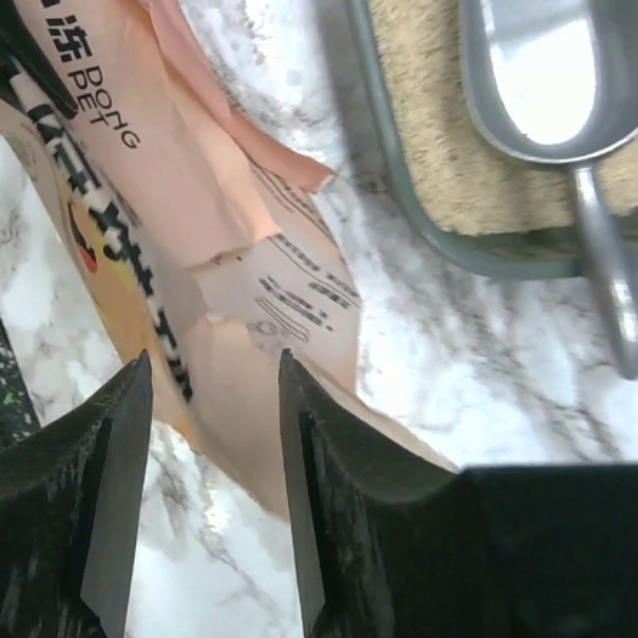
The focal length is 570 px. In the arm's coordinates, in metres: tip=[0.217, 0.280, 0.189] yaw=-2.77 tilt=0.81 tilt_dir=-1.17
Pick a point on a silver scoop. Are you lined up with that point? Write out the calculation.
Silver scoop: at (564, 35)
Going straight down, the gripper lands at: (235, 312)
Error right in the picture ~ 0.160 m
Error up in the picture ~ 0.136 m
Picture right, in the arm's axes = (cos(yaw), sin(yaw)) = (cos(-2.77), sin(-2.77)) = (-0.932, -0.363)
Picture up, in the arm's axes = (-sin(yaw), cos(yaw)) = (0.363, -0.932)
Move = error right * picture right + error up * picture up = 0.160 * (-0.932, -0.363) + 0.136 * (0.363, -0.932) = (-0.100, -0.185) m
Goal = tip + move = (0.217, 0.280) + (-0.100, -0.185) = (0.117, 0.095) m
Length of the move = sqrt((-0.100)**2 + (-0.185)**2) = 0.210 m
Lined up (within 0.02 m)? 0.210 >= 0.02, so no
